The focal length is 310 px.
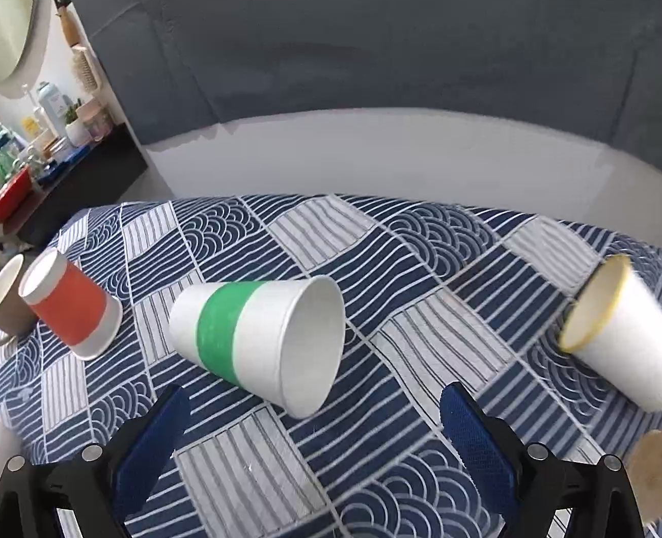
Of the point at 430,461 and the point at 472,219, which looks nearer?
the point at 430,461

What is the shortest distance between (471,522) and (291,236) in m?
0.251

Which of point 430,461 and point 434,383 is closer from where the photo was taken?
point 430,461

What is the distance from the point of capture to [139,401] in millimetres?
185

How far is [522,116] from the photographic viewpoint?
36.1cm

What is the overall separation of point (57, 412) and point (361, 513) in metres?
0.273

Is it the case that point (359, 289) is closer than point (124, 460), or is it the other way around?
point (124, 460)

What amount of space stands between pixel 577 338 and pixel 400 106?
39.6cm

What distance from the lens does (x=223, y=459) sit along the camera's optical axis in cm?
15.5

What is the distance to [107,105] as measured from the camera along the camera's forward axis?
485 mm

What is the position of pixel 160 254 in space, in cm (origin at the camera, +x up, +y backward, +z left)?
(1.8, -29.1, 17.6)

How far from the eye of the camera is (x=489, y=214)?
0.838ft

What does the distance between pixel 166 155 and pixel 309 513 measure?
702mm

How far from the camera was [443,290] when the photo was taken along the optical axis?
0.696 feet

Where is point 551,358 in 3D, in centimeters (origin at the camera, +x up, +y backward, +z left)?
(-5.5, -16.5, -14.8)

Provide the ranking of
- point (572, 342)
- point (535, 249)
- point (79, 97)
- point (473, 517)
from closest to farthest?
point (473, 517) → point (572, 342) → point (535, 249) → point (79, 97)

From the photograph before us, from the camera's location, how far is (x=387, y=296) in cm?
21.6

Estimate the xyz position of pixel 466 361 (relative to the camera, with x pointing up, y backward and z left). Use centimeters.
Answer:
(-5.5, -17.6, -8.5)

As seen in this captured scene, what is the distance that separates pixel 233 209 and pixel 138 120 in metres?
0.455

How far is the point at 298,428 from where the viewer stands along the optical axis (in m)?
0.164

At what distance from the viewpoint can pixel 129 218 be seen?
344mm

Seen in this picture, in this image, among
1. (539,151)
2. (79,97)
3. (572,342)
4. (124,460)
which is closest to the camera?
(124,460)

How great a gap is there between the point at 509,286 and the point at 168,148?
0.670 meters
